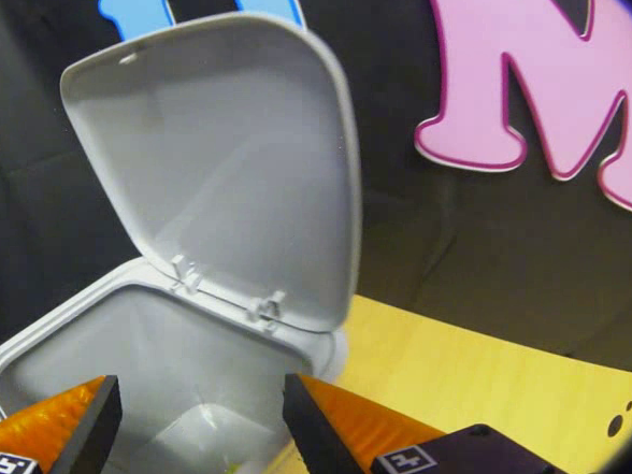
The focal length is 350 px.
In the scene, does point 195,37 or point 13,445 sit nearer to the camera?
point 13,445

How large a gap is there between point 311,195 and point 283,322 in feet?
0.32

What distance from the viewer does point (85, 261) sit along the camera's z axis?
58.1cm

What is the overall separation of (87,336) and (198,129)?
0.661ft

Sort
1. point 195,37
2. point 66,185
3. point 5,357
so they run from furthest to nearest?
1. point 66,185
2. point 5,357
3. point 195,37

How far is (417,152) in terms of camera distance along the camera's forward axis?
0.35 metres

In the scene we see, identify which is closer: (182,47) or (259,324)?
(182,47)

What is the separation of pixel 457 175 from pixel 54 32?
0.60m

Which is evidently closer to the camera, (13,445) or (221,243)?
(13,445)

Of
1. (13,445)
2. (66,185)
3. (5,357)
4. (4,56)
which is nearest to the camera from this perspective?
(13,445)

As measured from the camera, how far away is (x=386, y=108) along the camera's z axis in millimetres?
327

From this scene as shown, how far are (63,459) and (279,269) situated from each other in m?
0.14

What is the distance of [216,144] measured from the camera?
0.14 meters

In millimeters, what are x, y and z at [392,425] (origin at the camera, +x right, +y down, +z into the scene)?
(34, 72, 103)

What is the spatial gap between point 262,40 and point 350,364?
0.47 m

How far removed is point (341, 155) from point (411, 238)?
0.33m

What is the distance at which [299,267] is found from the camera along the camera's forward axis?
0.573ft

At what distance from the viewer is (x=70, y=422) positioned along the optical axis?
0.253 ft

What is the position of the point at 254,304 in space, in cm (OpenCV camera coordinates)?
(-3.7, 4.8, 20.7)

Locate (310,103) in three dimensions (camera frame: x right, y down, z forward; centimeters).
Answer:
(0.1, -5.3, 11.5)

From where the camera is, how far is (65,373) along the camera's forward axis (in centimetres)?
19.5

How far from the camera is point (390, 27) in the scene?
263mm

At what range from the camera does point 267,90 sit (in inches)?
4.61
